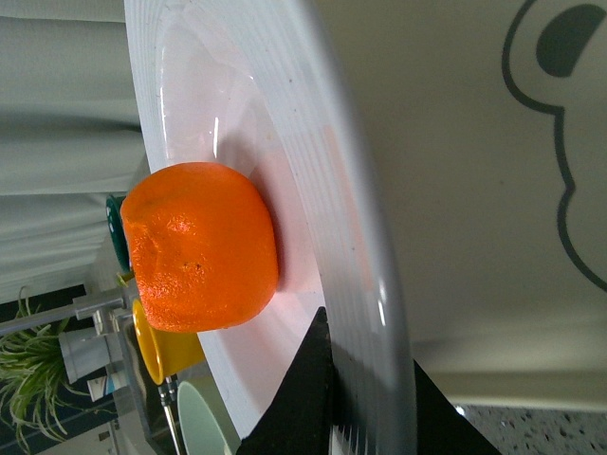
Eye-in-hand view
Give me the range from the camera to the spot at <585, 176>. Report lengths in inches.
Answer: 4.0 inches.
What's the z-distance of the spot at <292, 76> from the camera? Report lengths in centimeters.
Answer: 6.2 centimeters.
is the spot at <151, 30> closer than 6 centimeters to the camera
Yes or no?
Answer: No.
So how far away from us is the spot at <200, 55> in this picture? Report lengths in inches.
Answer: 5.8 inches.
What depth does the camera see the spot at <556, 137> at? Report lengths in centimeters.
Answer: 10.4 centimeters.
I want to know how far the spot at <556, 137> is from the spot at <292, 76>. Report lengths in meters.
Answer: 0.084 meters.
